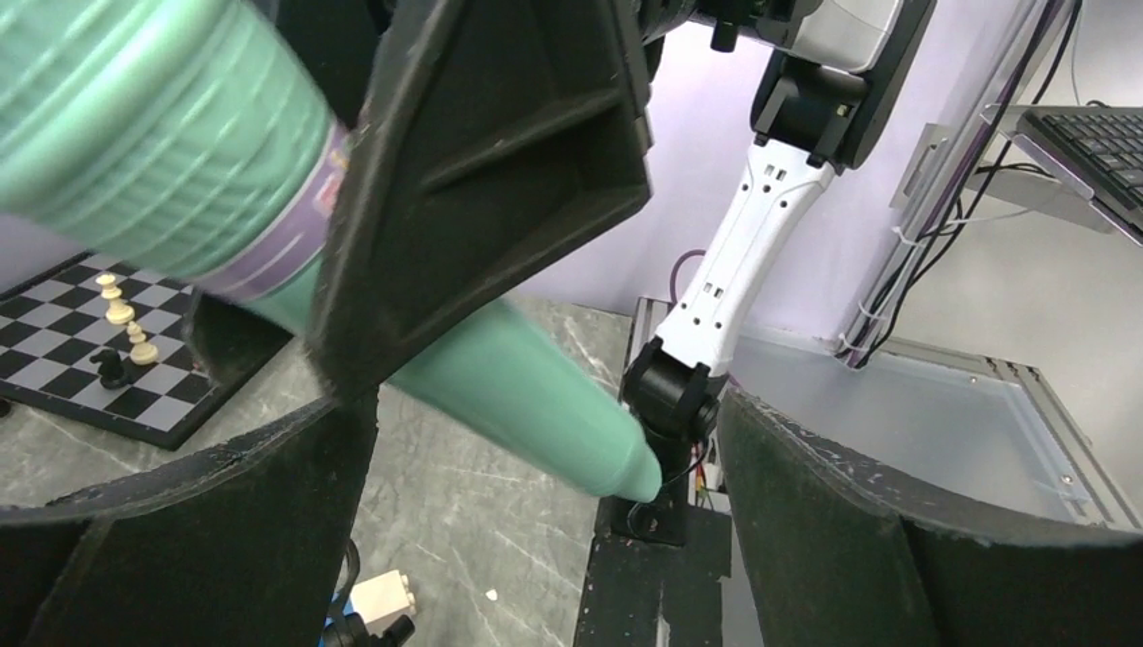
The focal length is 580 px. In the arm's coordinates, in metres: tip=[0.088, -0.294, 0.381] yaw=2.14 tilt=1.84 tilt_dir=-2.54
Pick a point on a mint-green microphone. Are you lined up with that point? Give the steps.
Mint-green microphone: pixel (177, 144)
Where the gripper would land if lowered vertically: (546, 395)
Gap right in the picture ≈ -0.053 m
Gap up in the picture ≈ -0.038 m (measured parallel to the ground, though from here the point appears above the landing spot)
Picture right, in the arm's axes = (cos(yaw), sin(yaw)) = (cos(2.14), sin(2.14)) = (-0.539, 0.842)
Picture up, in the arm's axes = (-sin(yaw), cos(yaw)) = (-0.842, -0.539)
Move = gap right × picture right + gap up × picture up = -0.053 × (-0.539, 0.842) + (-0.038) × (-0.842, -0.539) = (0.061, -0.024) m
Goal = tip + move = (0.088, -0.294) + (0.061, -0.024) = (0.149, -0.318) m
Distance to move = √(0.061² + (-0.024)²) = 0.066 m
Lined up (within 0.02 m)? 0.066 ≥ 0.02, so no
